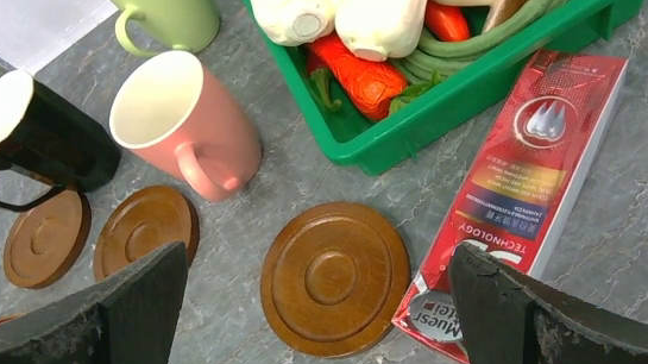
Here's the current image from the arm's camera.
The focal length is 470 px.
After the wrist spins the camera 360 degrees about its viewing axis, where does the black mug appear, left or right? left
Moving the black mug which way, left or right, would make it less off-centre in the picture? right
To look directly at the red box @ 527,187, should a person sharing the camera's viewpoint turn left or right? right
